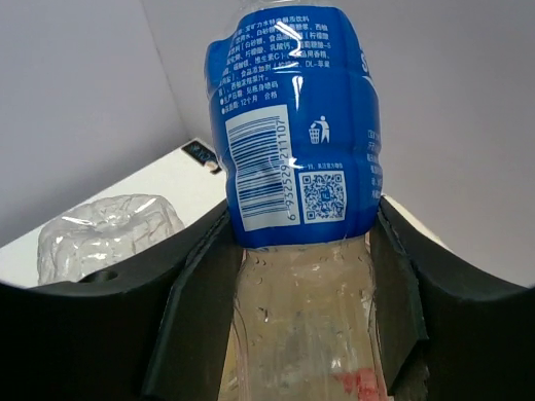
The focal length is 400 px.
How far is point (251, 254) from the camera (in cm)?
11.7
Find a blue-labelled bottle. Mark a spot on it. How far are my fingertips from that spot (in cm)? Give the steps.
Where the fingertips would meet: at (308, 205), depth ≈ 14.9 cm
Blue-labelled bottle: at (294, 98), depth ≈ 11.1 cm
Ahead = object depth - fingertip depth = 11.1 - 14.9 = -3.8 cm
Right of the fingertips ≈ -0.2 cm
Down from the fingertips ≈ -3.4 cm
Straight-line distance = √(ahead² + right² + down²) = √((-3.8)² + (-0.2)² + (-3.4)²) = 5.1 cm
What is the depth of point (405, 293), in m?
0.080
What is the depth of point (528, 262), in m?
0.342
